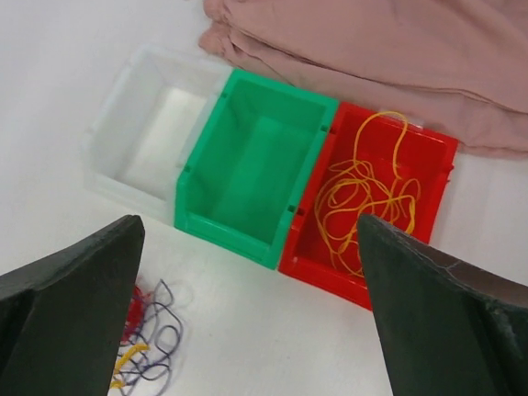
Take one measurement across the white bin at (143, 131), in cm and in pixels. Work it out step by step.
Real span ≈ 18.2 cm
Edge pixels: (120, 202), (177, 52)
Apparent span = √((177 - 120)² + (202 - 52)²) = 160 px
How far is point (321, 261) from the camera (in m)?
0.43
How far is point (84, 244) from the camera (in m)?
0.11
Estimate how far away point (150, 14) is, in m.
0.57
